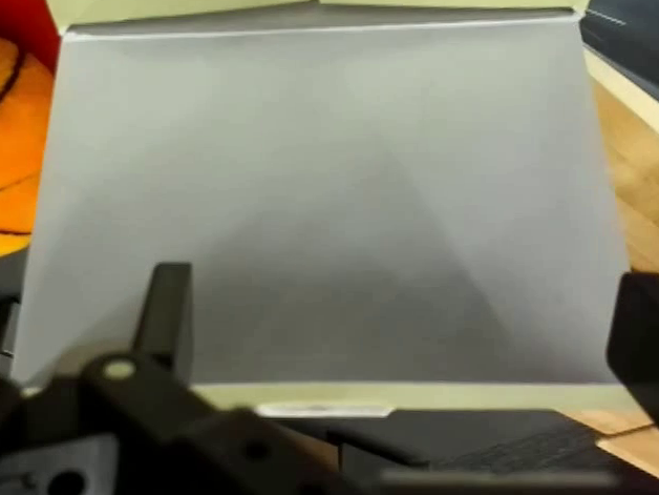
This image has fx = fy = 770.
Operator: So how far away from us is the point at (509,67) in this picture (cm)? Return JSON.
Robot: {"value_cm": 21.9}
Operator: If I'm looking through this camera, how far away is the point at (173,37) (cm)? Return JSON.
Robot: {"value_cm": 22.1}
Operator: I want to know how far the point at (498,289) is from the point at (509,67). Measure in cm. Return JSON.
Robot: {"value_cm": 6.7}
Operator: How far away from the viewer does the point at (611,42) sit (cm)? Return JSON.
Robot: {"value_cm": 40.5}
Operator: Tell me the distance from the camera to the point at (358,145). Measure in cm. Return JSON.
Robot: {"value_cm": 20.7}
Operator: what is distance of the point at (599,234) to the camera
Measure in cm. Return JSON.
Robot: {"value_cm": 19.8}
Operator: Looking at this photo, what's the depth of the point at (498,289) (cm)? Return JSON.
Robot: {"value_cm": 19.2}
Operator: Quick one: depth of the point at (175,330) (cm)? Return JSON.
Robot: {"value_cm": 12.6}
